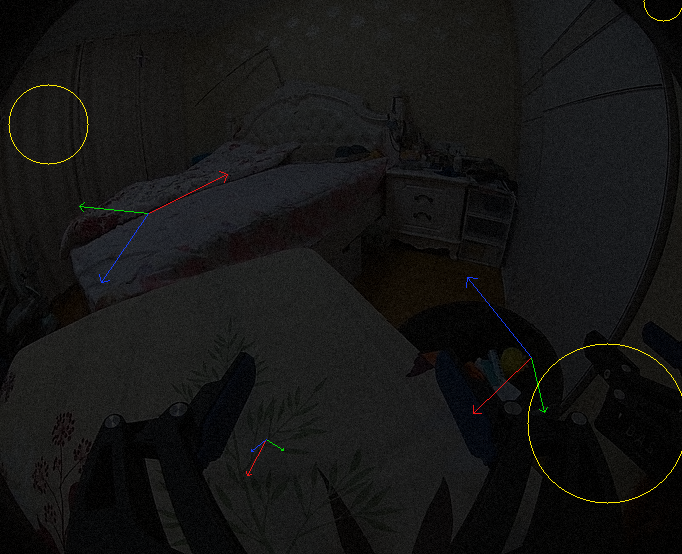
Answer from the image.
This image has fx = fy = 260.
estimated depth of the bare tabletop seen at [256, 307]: 32.1 cm
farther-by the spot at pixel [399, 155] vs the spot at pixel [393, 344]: 149.8 cm
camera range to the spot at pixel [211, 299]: 33.8 cm
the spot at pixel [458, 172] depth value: 144.0 cm
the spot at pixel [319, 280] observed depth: 36.5 cm
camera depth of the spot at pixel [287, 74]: 179.2 cm
